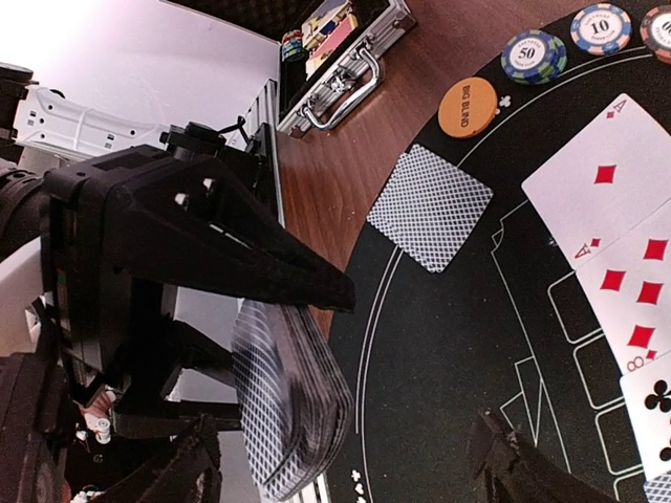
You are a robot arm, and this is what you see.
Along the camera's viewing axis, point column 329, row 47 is 36.9 cm out.
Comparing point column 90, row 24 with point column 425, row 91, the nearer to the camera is point column 425, row 91.
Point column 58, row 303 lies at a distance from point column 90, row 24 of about 57.0 cm.
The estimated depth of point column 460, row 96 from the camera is 22.9 cm.
